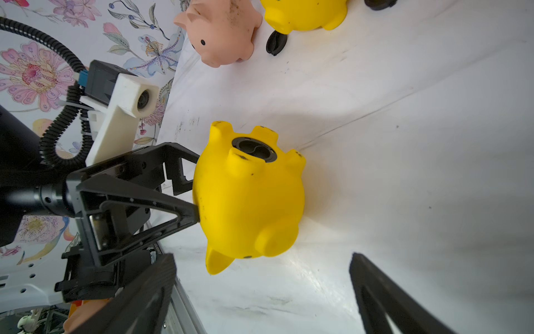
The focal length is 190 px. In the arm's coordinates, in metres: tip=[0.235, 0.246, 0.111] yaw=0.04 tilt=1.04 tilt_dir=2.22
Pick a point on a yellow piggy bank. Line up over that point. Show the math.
Yellow piggy bank: pixel (247, 181)
Spot straight below the gripper: (341, 251)
Error right in the picture ~ -0.022 m
Error up in the picture ~ 0.046 m
Picture right, in the arm's axes = (cos(yaw), sin(yaw)) = (cos(0.04), sin(0.04)) = (0.999, 0.040)
Picture up, in the arm's axes = (-sin(yaw), cos(yaw)) = (-0.040, 0.999)
Move = error right * picture right + error up * picture up = -0.022 * (0.999, 0.040) + 0.046 * (-0.040, 0.999) = (-0.024, 0.045) m
Goal = tip + move = (0.235, 0.246) + (-0.024, 0.045) = (0.211, 0.291) m
Length of the move = sqrt((-0.024)**2 + 0.045**2) = 0.051 m
Already lined up (within 0.02 m)? 0.051 >= 0.02, so no
